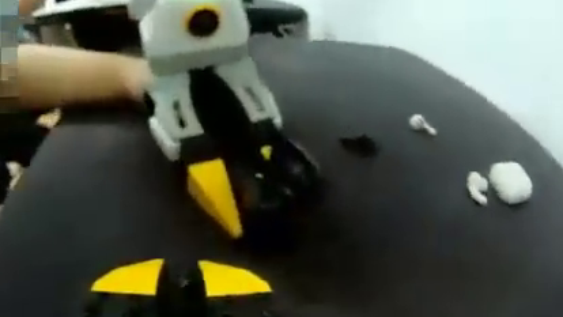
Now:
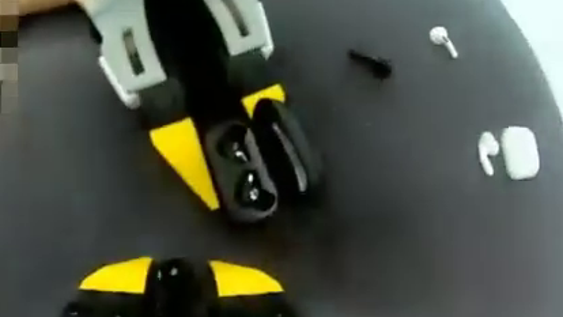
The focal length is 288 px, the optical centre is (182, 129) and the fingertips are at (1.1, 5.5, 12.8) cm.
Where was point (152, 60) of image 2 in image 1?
[194, 120]
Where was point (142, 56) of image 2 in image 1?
[185, 117]
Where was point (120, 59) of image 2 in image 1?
[169, 117]
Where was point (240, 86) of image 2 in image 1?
[259, 140]
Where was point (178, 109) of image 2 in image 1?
[211, 153]
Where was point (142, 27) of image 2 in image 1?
[186, 99]
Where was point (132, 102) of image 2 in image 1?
[174, 151]
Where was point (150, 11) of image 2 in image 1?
[192, 92]
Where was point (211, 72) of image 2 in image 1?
[236, 135]
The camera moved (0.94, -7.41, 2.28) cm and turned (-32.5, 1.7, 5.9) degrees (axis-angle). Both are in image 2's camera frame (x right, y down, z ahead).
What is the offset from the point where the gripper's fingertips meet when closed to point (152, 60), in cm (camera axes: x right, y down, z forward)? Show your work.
Match in image 1: (194, 120)
Lens distortion: small
With the camera's turn undone = (194, 120) rotated by (32.5, -1.7, -5.9) degrees = (176, -68)
Shift in y = -68 − 60 = -128 px
Pixels from centre = -68 − 129 = -197 px
Depth = (focal length × move down − pixels from centre × move ahead) ÷ shift = (288 × (-7.41) − (-197) × 2.28) ÷ (-128) = (-2134.08 − (-449.16)) ÷ (-128) = -1684.92 ÷ (-128) = 13.2 cm
Right of the camera = (x − centre x) × depth ÷ focal length = (152 − 182) × 13.2 ÷ 288 = -1.4 cm
Down from the camera = (y − centre y) × depth ÷ focal length = (60 − 129) × 13.2 ÷ 288 = -3.2 cm
Offset = (right, down, depth) − fingertips = (-1.4, -3.2, 13.2) − (1.1, 5.5, 12.8) = (-2.5, -8.7, 0.4) cm
Between the fingers? no
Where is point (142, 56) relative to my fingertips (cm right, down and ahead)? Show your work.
Match in image 1: (185, 117)
Lens distortion: small
With the camera's turn undone = (185, 117) rotated by (32.5, -1.7, -5.9) degrees = (165, -71)
Shift in y = -71 − 56 = -127 px
Pixels from centre = -71 − 129 = -200 px
Depth = (focal length × move down − pixels from centre × move ahead) ÷ shift = (288 × (-7.41) − (-200) × 2.28) ÷ (-127) = (-2134.08 − (-456)) ÷ (-127) = -1678.08 ÷ (-127) = 13.2 cm
Right of the camera = (x − centre x) × depth ÷ focal length = (142 − 182) × 13.2 ÷ 288 = -1.8 cm
Down from the camera = (y − centre y) × depth ÷ focal length = (56 − 129) × 13.2 ÷ 288 = -3.3 cm
Offset = (right, down, depth) − fingertips = (-1.8, -3.3, 13.2) − (1.1, 5.5, 12.8) = (-2.9, -8.8, 0.4) cm
Between the fingers? no
